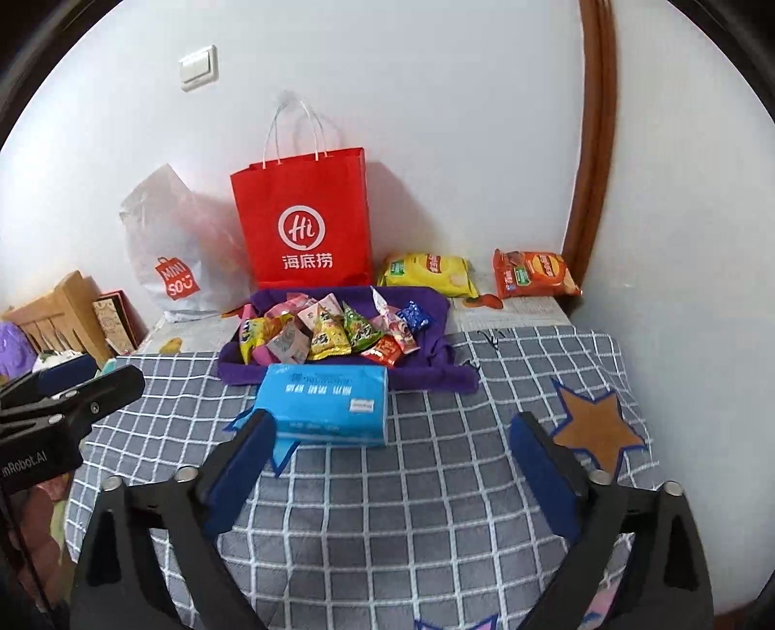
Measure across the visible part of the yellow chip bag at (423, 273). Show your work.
Real span ≈ 16.6 cm
Edge pixels: (384, 270), (469, 278)
Apparent span = √((469 − 384)² + (278 − 270)²) = 85 px
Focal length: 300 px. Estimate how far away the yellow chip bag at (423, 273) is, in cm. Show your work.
Depth = focal length × real span / apparent span = 300 × 16.6 / 85 = 58.6 cm
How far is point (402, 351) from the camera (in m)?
0.430
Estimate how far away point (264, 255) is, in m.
0.504
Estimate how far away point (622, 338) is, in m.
0.469
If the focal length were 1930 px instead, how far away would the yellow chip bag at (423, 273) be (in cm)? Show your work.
Depth = focal length × real span / apparent span = 1930 × 16.6 / 85 = 376.9 cm
